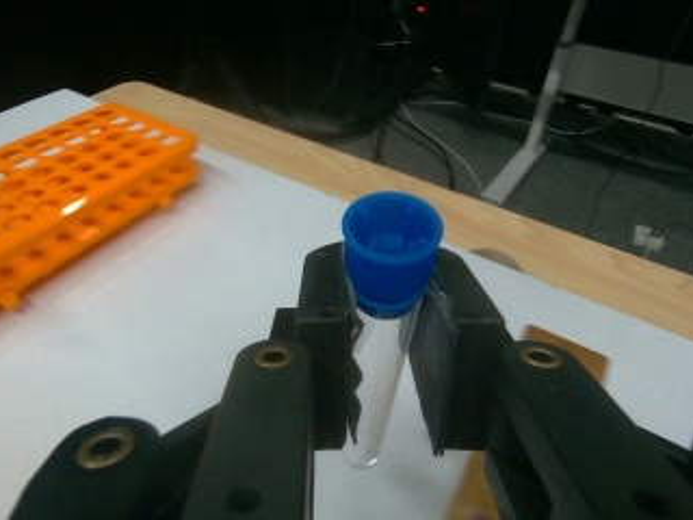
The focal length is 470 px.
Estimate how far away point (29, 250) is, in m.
0.313
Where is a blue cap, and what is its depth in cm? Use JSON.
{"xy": [393, 224], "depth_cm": 8.0}
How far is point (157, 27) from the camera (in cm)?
140.5
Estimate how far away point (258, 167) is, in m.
0.455
